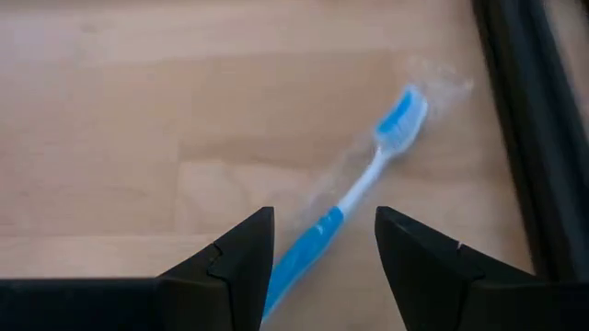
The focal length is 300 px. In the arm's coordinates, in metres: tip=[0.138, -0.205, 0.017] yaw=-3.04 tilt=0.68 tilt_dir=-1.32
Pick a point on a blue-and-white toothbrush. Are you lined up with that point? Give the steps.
Blue-and-white toothbrush: at (354, 197)
Where the gripper would land, going straight down: (325, 224)
Gap right in the picture ~ 0.013 m
Gap up in the picture ~ 0.012 m
Picture right, in the arm's axes = (cos(yaw), sin(yaw)) = (cos(-3.04), sin(-3.04)) = (-0.995, -0.101)
Picture up, in the arm's axes = (-sin(yaw), cos(yaw)) = (0.101, -0.995)
Move = gap right * picture right + gap up * picture up = 0.013 * (-0.995, -0.101) + 0.012 * (0.101, -0.995) = (-0.012, -0.013) m
New position = tip + move = (0.138, -0.205) + (-0.012, -0.013) = (0.126, -0.218) m
Length of the move = sqrt((-0.012)**2 + (-0.013)**2) = 0.018 m
Lined up (within 0.02 m)? 0.018 < 0.02, so yes
